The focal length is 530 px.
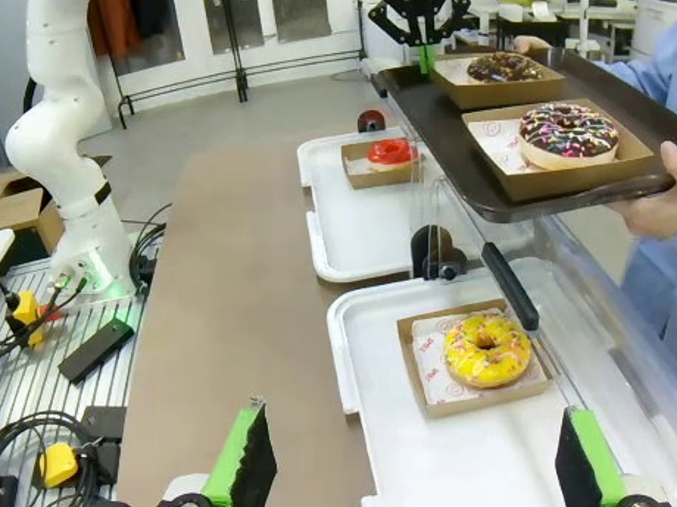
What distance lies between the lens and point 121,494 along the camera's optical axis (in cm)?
48.8

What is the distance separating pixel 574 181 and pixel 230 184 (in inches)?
28.47

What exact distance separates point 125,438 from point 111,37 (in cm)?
386.2

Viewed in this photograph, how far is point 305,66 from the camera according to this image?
407.9 centimetres

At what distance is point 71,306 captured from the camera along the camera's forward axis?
3.150 ft

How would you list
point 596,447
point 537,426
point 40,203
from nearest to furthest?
point 596,447 → point 537,426 → point 40,203

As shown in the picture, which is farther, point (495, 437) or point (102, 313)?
point (102, 313)

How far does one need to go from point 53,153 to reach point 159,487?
2.067 feet

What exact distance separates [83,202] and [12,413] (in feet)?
1.33

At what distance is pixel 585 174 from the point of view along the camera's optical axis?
39.4 centimetres

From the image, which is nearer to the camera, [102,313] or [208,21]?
[102,313]

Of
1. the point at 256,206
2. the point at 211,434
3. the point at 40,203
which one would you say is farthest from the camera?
the point at 40,203

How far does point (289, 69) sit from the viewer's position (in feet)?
13.40

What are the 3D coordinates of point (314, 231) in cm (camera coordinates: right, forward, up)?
(-3.6, 79.0, 3.3)

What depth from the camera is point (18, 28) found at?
3266mm

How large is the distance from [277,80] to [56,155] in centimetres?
349.6

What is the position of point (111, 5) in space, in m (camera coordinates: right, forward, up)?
(-1.719, 3.427, 1.829)

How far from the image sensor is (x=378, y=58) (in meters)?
3.97

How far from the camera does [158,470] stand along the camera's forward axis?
50.8 cm

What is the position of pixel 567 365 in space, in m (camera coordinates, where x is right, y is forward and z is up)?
(0.245, 0.530, -0.121)

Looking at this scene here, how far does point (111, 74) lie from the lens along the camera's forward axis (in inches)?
153.88

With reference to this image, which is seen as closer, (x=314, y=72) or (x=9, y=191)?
(x=9, y=191)

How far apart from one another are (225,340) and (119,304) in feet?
1.36
